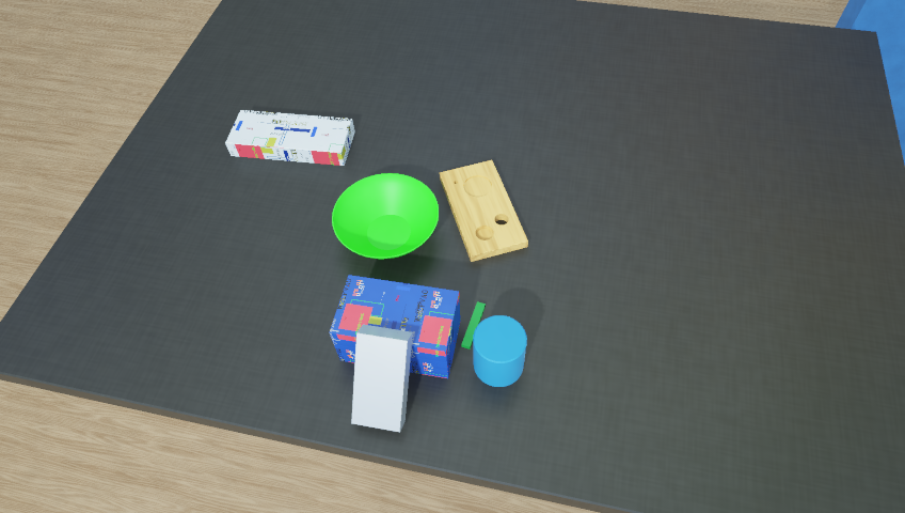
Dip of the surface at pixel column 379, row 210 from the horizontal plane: 38 degrees
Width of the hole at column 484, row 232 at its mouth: 0.024 metres
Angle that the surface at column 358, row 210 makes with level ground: 42 degrees
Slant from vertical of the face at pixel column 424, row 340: 90 degrees
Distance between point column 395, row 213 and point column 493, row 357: 0.279 metres
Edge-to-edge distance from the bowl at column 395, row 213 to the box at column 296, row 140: 0.074 metres
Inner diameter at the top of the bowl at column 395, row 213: 0.133 metres
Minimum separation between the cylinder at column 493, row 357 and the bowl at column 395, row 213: 0.138 metres
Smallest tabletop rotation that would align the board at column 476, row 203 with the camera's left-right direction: 74 degrees
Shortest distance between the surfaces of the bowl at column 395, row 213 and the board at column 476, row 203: 0.034 metres
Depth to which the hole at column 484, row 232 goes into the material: 0.008 metres
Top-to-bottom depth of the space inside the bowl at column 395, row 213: 0.039 metres
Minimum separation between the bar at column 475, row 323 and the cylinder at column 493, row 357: 0.009 metres
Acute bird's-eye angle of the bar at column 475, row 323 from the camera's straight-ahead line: 22 degrees
